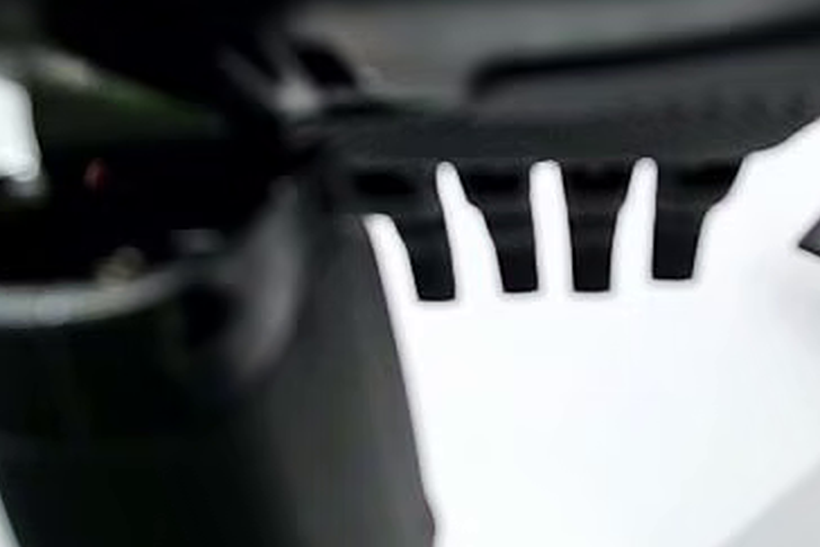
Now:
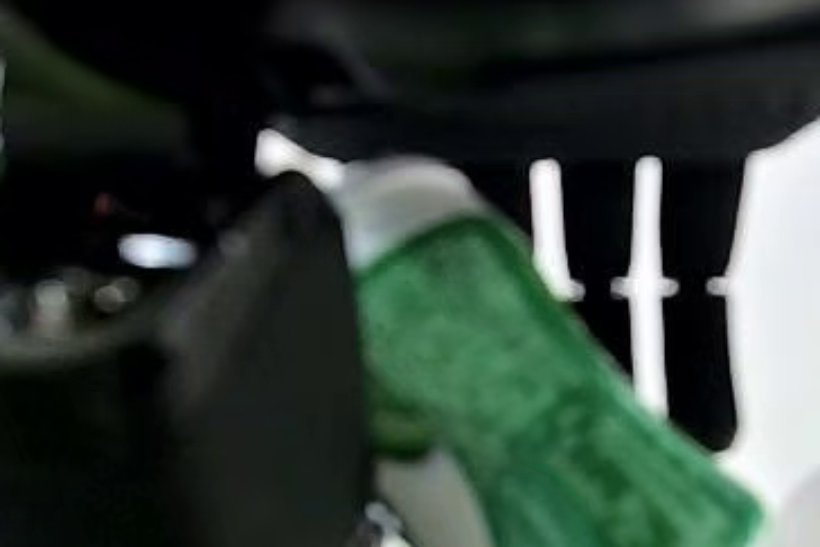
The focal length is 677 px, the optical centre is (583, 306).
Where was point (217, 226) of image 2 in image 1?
on the gripper
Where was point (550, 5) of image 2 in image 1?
on the gripper
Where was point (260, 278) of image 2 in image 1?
on the gripper
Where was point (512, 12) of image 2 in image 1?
on the gripper
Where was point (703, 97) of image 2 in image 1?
on the gripper
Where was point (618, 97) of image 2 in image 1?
on the gripper
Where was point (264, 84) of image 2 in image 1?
on the gripper
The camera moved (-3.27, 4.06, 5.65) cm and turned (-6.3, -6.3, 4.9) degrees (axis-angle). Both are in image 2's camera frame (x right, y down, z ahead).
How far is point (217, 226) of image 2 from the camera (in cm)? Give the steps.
In image 1: it moves with the camera, so can't triangulate
Estimated depth ≈ 5.3 cm
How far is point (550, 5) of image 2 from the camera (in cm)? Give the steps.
In image 1: it moves with the camera, so can't triangulate
Estimated depth ≈ 4.7 cm
